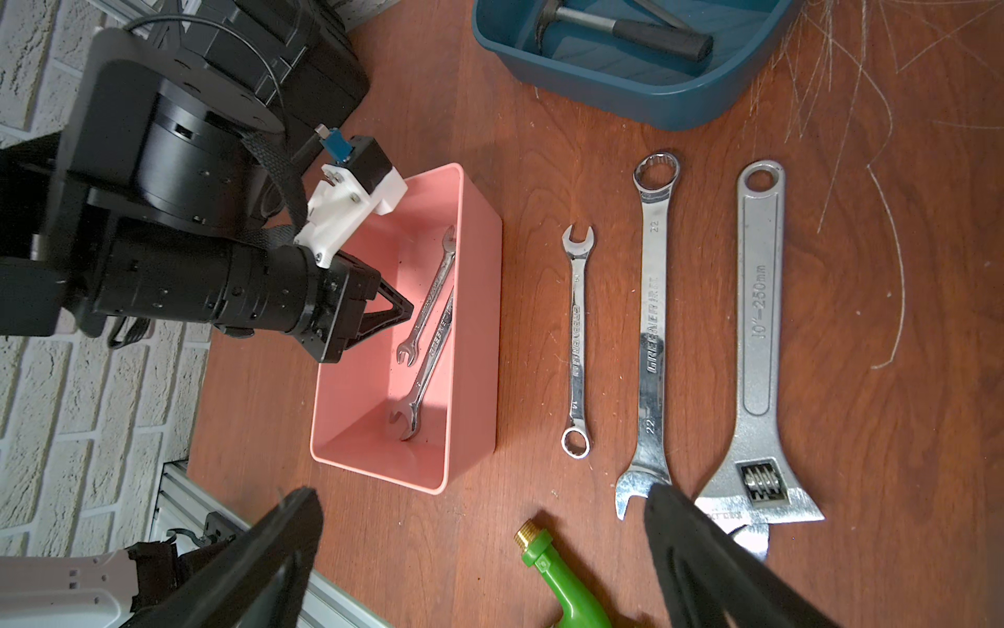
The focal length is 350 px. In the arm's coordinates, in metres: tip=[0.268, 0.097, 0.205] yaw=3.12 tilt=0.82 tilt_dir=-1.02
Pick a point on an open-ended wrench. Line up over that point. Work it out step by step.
Open-ended wrench: pixel (646, 472)
Spot straight below the gripper: (625, 432)
Offset right in the picture ≈ 0.014 m
Offset up in the picture ≈ -0.025 m
Picture right, in the arm's axes = (cos(yaw), sin(yaw)) = (cos(3.12), sin(3.12)) = (-1.000, 0.022)
Picture up, in the arm's axes = (-sin(yaw), cos(yaw)) = (-0.022, -1.000)
Move = offset right × picture right + offset up × picture up = 0.014 × (-1.000, 0.022) + (-0.025) × (-0.022, -1.000) = (-0.013, 0.025) m
New position = tip + move = (0.268, 0.097) + (-0.013, 0.025) = (0.255, 0.122) m
Distance to move = √((-0.013)² + 0.025²) = 0.028 m
Lined up to begin with (within 0.02 m)? 0.028 ≥ 0.02, so no
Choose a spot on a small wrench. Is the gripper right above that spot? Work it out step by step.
Small wrench: pixel (577, 249)
Spot straight below the gripper: (625, 432)
Offset right in the picture ≈ -0.029 m
Offset up in the picture ≈ 0.137 m
Picture right, in the arm's axes = (cos(yaw), sin(yaw)) = (cos(3.12), sin(3.12)) = (-1.000, 0.022)
Picture up, in the arm's axes = (-sin(yaw), cos(yaw)) = (-0.022, -1.000)
Move = offset right × picture right + offset up × picture up = -0.029 × (-1.000, 0.022) + 0.137 × (-0.022, -1.000) = (0.026, -0.138) m
New position = tip + move = (0.268, 0.097) + (0.026, -0.138) = (0.294, -0.041) m
Distance to move = √(0.026² + (-0.138)²) = 0.140 m
Lined up (within 0.02 m)? 0.140 ≥ 0.02, so no
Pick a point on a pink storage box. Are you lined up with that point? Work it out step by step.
Pink storage box: pixel (399, 240)
Spot straight below the gripper: (625, 432)
Offset right in the picture ≈ -0.234 m
Offset up in the picture ≈ 0.183 m
Picture right, in the arm's axes = (cos(yaw), sin(yaw)) = (cos(3.12), sin(3.12)) = (-1.000, 0.022)
Picture up, in the arm's axes = (-sin(yaw), cos(yaw)) = (-0.022, -1.000)
Move = offset right × picture right + offset up × picture up = -0.234 × (-1.000, 0.022) + 0.183 × (-0.022, -1.000) = (0.230, -0.188) m
New position = tip + move = (0.268, 0.097) + (0.230, -0.188) = (0.498, -0.091) m
Distance to move = √(0.230² + (-0.188)²) = 0.297 m
Lined up (within 0.02 m)? 0.297 ≥ 0.02, so no
